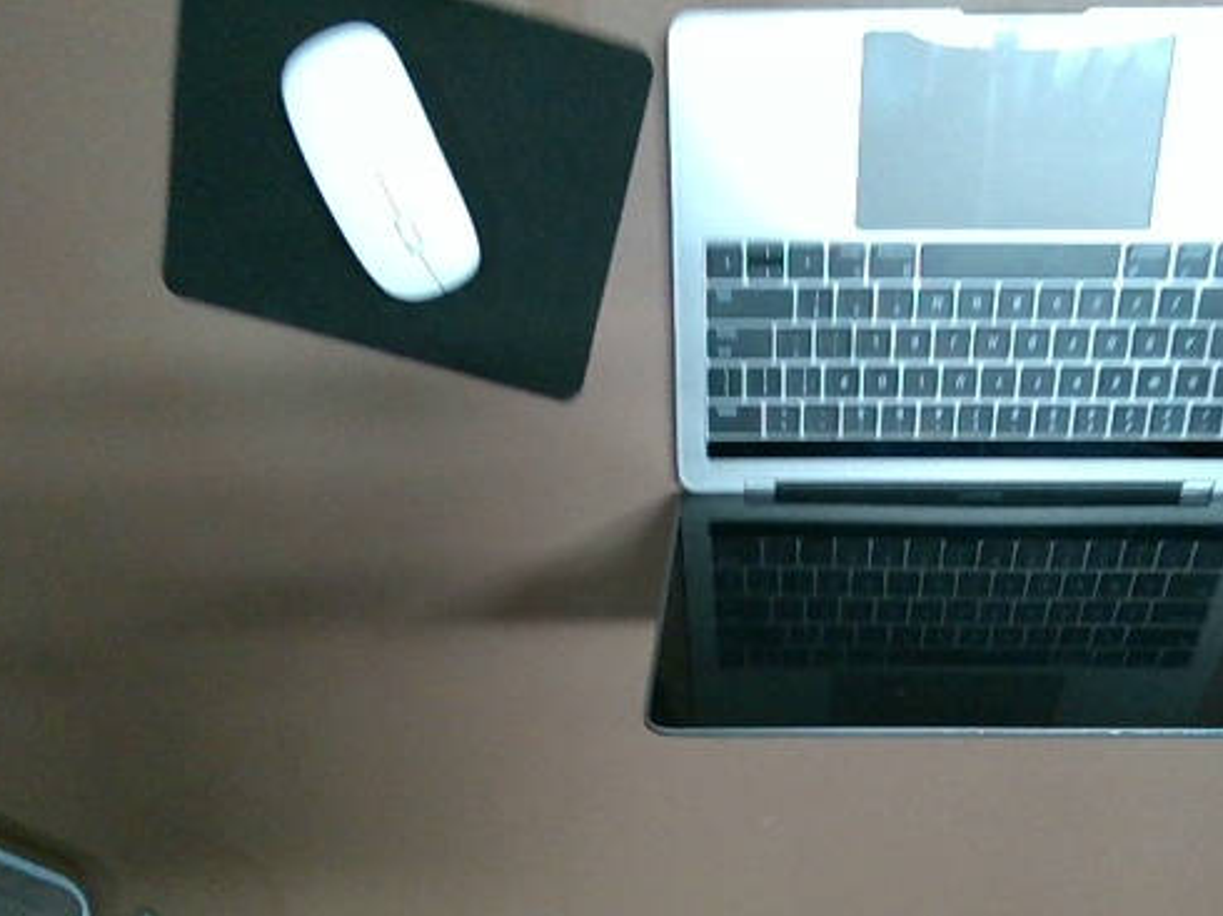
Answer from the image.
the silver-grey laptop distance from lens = 44.1 centimeters
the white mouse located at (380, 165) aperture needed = 5.6 centimeters
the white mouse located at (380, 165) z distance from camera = 41.9 centimeters
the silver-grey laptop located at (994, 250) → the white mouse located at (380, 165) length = 27.6 centimeters
